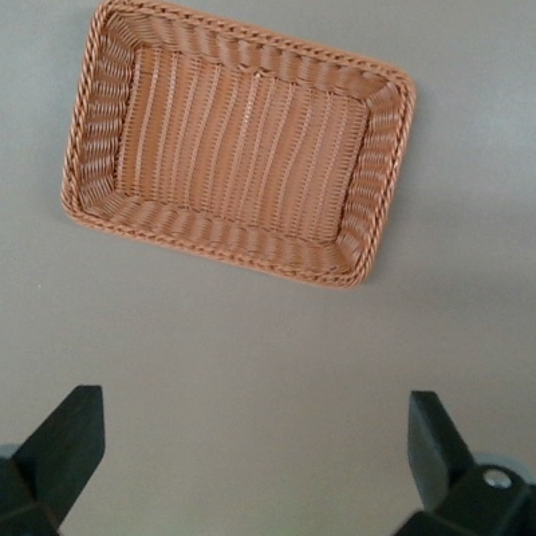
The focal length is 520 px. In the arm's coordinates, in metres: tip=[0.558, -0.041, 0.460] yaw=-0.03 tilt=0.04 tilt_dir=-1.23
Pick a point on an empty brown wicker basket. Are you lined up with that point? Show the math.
Empty brown wicker basket: at (239, 255)
Going straight down, the gripper lands at: (275, 226)
Offset right in the picture: about -0.039 m
Offset up in the picture: about -0.023 m
Picture right, in the arm's axes = (cos(yaw), sin(yaw)) = (cos(-0.03), sin(-0.03)) = (1.000, -0.030)
Picture up, in the arm's axes = (-sin(yaw), cos(yaw)) = (0.030, 1.000)
Move = offset right * picture right + offset up * picture up = -0.039 * (1.000, -0.030) + (-0.023) * (0.030, 1.000) = (-0.040, -0.022) m
New position = tip + move = (0.558, -0.041) + (-0.040, -0.022) = (0.518, -0.063) m
Length of the move = sqrt((-0.040)^2 + (-0.022)^2) = 0.046 m
Lined up (within 0.02 m)? 0.046 >= 0.02, so no
